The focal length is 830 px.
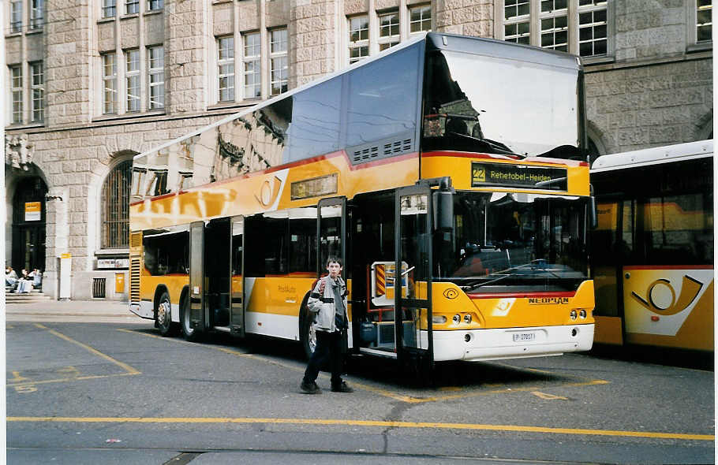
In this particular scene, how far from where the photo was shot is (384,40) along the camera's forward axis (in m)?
27.7

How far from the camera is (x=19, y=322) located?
77.3ft

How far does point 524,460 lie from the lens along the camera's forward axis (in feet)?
20.7

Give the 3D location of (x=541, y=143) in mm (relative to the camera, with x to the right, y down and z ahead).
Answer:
(2245, -1091, 10234)

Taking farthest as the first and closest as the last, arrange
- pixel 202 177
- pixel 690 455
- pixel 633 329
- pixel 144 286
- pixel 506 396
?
pixel 144 286
pixel 202 177
pixel 633 329
pixel 506 396
pixel 690 455

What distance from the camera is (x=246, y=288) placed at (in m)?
14.6

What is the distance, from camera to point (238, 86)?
30406 mm

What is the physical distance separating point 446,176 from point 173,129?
23.7 m

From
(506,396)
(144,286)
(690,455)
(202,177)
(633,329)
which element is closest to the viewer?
(690,455)

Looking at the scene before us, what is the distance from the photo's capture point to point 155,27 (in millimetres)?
32500

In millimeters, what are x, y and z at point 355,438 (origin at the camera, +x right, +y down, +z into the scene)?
(-31, 1790, 7227)

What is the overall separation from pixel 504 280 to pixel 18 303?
26.8m

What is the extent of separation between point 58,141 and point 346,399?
91.8ft

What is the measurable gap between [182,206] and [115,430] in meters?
10.0

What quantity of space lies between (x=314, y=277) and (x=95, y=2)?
84.3 ft

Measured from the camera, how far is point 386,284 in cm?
1059

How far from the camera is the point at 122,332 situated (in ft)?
64.3

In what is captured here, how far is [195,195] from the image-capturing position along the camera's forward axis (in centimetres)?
1681

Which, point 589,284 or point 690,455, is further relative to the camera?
point 589,284

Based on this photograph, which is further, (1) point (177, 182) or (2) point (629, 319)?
(1) point (177, 182)

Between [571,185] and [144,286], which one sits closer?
[571,185]

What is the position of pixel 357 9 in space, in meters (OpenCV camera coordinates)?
(-0.07, -7.55, 28.12)

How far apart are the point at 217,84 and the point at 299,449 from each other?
25.7 m
